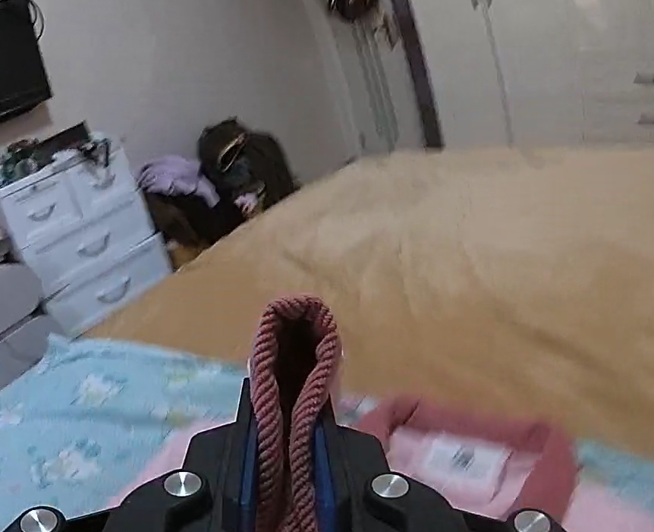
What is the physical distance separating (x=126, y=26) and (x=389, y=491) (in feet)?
7.91

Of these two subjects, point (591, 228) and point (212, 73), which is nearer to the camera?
point (591, 228)

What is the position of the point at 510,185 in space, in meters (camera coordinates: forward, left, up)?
(1.148, -0.484, 0.211)

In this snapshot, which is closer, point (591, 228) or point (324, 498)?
point (324, 498)

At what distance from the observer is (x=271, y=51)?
2.78 metres

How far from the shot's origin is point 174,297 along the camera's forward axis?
0.96 metres

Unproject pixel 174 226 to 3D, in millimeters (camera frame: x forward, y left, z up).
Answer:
(1768, 601, 159)

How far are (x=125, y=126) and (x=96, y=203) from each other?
1.975 ft

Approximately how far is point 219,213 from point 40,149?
2.553 feet

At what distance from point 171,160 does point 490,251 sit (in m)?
1.50

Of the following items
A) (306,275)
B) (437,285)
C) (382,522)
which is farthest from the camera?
(306,275)

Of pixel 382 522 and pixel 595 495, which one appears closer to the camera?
pixel 382 522

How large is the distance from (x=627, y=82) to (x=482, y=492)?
88.13 inches

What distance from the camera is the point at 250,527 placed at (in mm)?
72

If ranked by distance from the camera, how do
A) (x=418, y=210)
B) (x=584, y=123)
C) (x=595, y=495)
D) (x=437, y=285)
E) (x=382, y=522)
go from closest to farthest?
(x=382, y=522) < (x=595, y=495) < (x=437, y=285) < (x=418, y=210) < (x=584, y=123)

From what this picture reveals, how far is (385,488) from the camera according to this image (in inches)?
3.05

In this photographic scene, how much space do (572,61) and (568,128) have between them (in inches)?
13.72

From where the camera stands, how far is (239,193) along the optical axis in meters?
2.09

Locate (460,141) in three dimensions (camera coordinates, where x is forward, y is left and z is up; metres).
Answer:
(2.454, -0.745, 0.688)

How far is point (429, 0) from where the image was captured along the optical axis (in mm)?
2131

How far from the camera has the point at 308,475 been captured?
0.09m

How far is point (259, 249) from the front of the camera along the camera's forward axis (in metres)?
1.11

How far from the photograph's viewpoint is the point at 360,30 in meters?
2.79
